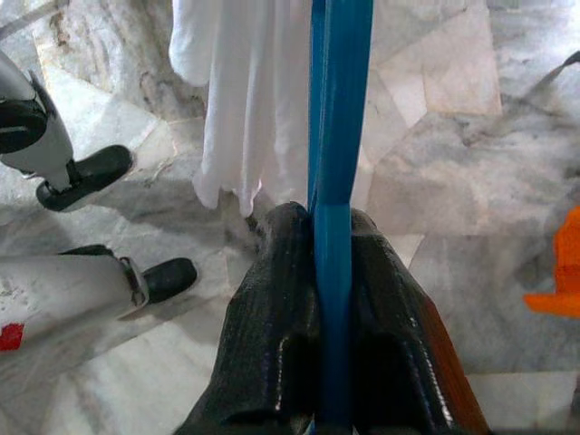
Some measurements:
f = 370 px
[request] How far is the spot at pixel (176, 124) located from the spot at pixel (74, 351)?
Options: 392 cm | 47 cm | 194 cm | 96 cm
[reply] 47 cm
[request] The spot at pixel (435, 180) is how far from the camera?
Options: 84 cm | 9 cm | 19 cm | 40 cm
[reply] 84 cm
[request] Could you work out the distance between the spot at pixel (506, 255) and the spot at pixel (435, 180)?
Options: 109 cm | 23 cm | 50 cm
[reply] 23 cm
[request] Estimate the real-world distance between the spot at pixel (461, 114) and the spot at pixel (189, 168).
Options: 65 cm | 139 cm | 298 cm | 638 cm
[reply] 65 cm
